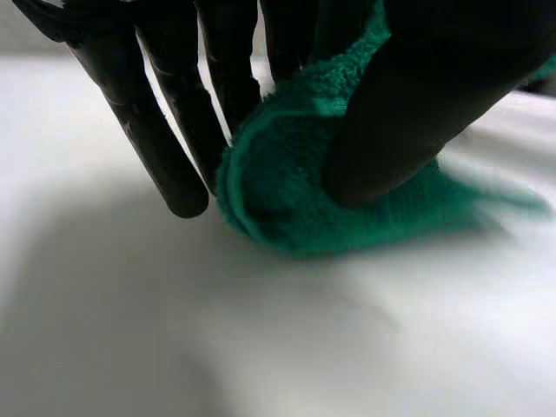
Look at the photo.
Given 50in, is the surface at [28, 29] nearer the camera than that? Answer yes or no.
yes
